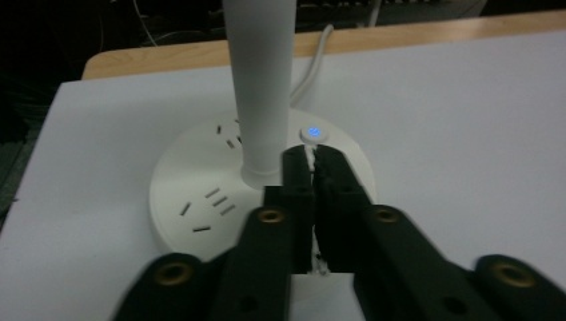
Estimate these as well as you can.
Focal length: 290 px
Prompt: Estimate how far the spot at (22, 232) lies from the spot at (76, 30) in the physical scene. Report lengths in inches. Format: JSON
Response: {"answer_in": 50.2}

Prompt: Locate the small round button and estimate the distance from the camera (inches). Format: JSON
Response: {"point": [314, 134], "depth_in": 6.7}

